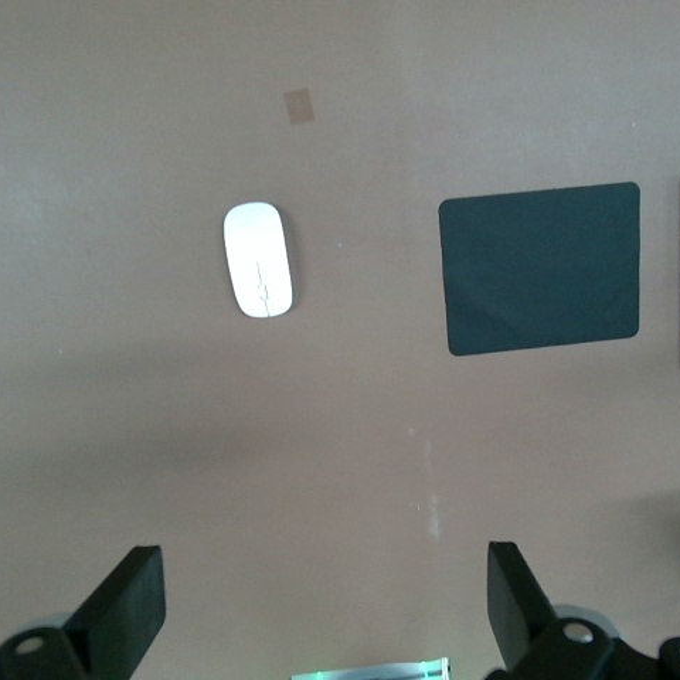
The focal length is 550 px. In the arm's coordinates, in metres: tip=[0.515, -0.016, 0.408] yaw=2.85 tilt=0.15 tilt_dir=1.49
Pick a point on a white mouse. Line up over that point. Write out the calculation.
White mouse: at (257, 261)
Spot straight below the gripper: (339, 312)
Offset right in the image ≈ -0.079 m
Offset up in the image ≈ 0.056 m
Image right, in the arm's axes = (cos(yaw), sin(yaw)) = (cos(2.85), sin(2.85)) = (-0.958, 0.287)
Image up, in the arm's axes = (-sin(yaw), cos(yaw)) = (-0.287, -0.958)
Move = offset right × image right + offset up × image up = -0.079 × (-0.958, 0.287) + 0.056 × (-0.287, -0.958) = (0.060, -0.076) m
Target = tip + move = (0.515, -0.016) + (0.060, -0.076) = (0.575, -0.092) m
Distance to move = √(0.060² + (-0.076)²) = 0.097 m
Lined up before moving (within 0.02 m)? 0.097 ≥ 0.02, so no
